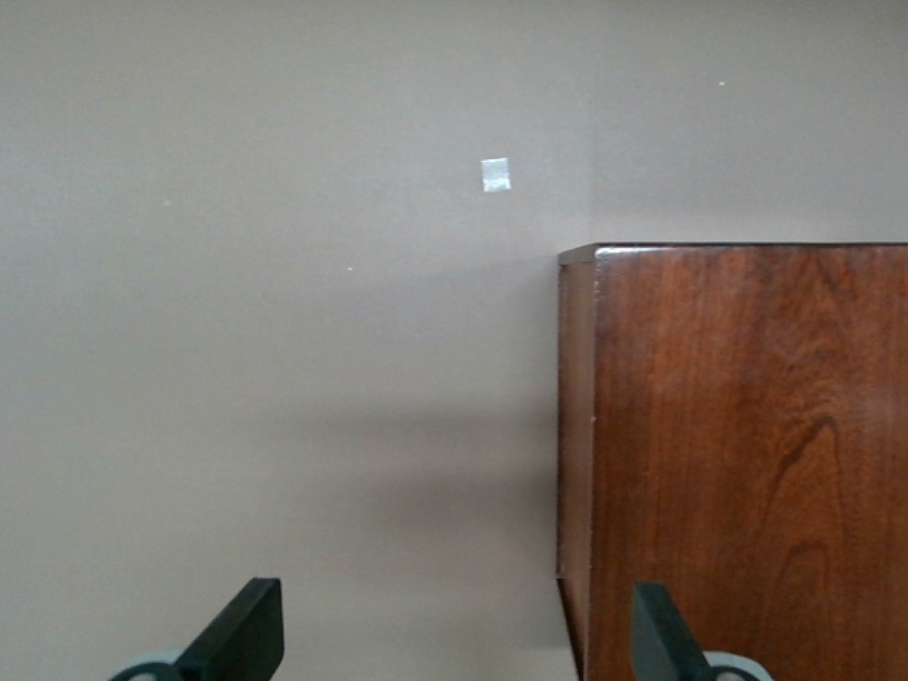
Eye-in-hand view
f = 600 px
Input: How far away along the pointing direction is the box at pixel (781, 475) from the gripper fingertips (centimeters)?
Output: About 23.1 centimeters along the axis.
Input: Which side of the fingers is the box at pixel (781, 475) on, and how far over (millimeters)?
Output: 202 millimeters to the right or so.
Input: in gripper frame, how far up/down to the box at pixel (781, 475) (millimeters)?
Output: The gripper should go 26 millimeters down.
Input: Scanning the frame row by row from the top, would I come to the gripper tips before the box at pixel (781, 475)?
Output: No.
